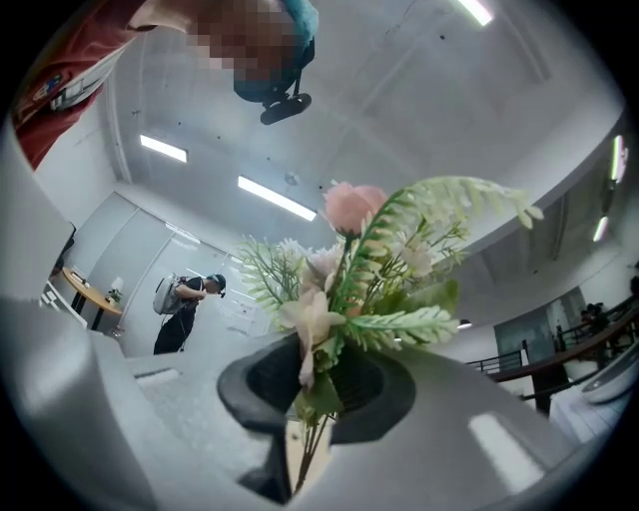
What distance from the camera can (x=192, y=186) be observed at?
8.405ft

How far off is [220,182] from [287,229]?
177.0 centimetres

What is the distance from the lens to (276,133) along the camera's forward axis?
2.03 meters

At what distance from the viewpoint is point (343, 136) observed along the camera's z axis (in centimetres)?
195.7

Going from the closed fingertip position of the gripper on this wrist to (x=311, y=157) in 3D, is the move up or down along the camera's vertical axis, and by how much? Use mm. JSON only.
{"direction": "up", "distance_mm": 1711}

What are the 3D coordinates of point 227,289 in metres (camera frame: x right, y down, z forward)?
(-1.546, 0.587, 2.247)

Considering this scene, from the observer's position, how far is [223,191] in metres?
2.74

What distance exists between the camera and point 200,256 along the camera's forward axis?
2239 millimetres

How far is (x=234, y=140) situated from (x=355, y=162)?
2210 millimetres

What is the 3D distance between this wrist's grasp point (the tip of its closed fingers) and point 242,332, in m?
2.58

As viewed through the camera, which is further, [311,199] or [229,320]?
[311,199]

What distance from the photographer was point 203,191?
2.67 m

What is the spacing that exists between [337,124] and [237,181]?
2150mm

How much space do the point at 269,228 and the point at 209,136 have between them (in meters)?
2.25

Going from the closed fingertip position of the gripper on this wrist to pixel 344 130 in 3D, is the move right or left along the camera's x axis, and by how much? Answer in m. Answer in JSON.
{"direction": "right", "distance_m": 0.384}

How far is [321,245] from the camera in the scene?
3.61 meters

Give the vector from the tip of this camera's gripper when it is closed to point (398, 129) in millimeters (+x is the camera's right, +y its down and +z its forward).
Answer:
(1175, -1916, 1590)

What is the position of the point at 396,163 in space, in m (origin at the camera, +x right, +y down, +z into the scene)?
(1.270, -1.516, 2.108)

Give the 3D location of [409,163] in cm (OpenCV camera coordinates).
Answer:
(148.4, -151.5, 204.8)

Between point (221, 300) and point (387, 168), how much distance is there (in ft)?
11.50

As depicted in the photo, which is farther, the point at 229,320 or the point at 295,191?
the point at 295,191

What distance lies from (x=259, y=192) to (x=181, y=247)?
5.901ft

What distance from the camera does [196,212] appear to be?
2.53 meters

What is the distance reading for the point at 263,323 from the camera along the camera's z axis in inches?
91.16
